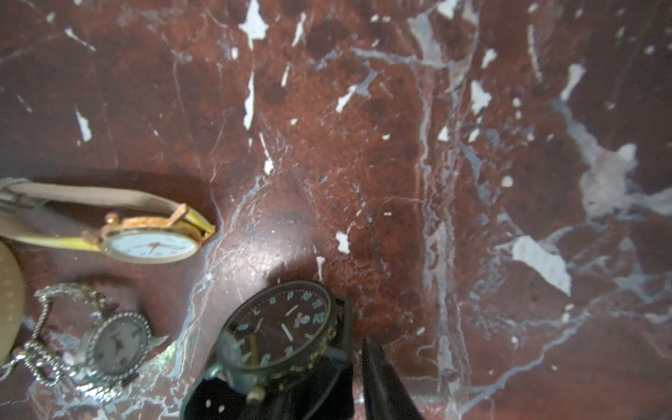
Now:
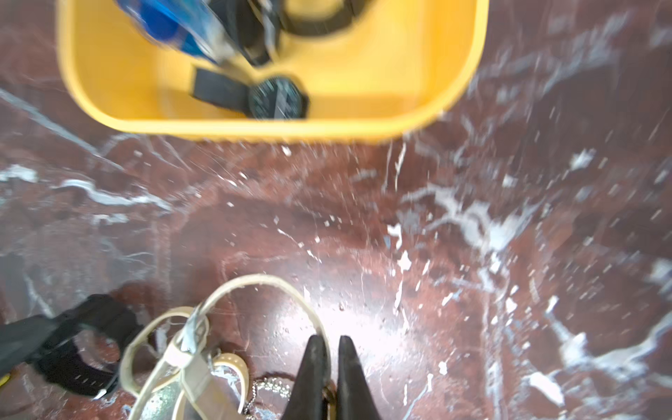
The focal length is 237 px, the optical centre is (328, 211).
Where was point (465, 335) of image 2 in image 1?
[383, 173]
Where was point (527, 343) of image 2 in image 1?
[508, 179]
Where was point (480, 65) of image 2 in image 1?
out of view
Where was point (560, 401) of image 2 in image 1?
[566, 287]
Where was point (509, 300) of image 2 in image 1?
[476, 87]
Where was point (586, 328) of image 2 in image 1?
[643, 131]
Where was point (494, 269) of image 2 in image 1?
[444, 15]
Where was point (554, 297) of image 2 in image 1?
[578, 66]
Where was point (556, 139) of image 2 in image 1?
out of view
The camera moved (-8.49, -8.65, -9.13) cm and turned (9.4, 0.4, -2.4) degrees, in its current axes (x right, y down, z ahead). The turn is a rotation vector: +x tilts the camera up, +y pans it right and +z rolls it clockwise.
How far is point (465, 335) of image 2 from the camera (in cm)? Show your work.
Match in image 1: (383, 173)
Lens distortion: small, but non-square pixels can throw off triangulation
Depth by eye ≈ 18.3 cm
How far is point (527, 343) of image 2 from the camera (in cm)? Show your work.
Match in image 1: (508, 179)
Lens distortion: small, but non-square pixels can throw off triangulation
Depth by eye ≈ 17.7 cm
